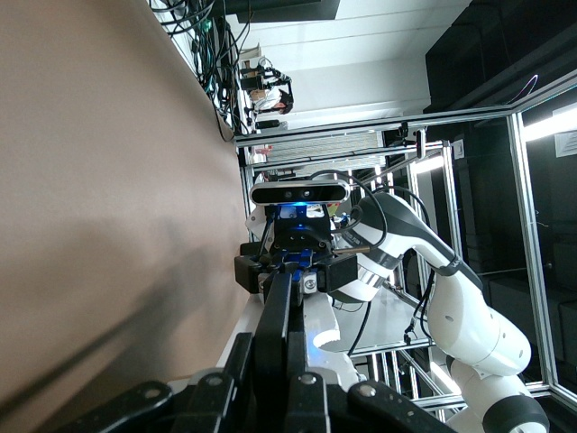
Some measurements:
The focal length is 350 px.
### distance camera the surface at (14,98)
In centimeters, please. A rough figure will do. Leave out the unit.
23

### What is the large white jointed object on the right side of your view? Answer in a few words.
A robot arm

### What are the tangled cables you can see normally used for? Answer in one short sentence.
They are normally used to carry power or data between devices.

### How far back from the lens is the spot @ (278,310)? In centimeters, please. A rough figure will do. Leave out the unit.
16

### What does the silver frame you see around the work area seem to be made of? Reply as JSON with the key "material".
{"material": "metal"}

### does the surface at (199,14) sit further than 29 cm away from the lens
Yes

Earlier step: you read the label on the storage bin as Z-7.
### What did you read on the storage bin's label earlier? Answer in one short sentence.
The storage bin's label read Z-7.

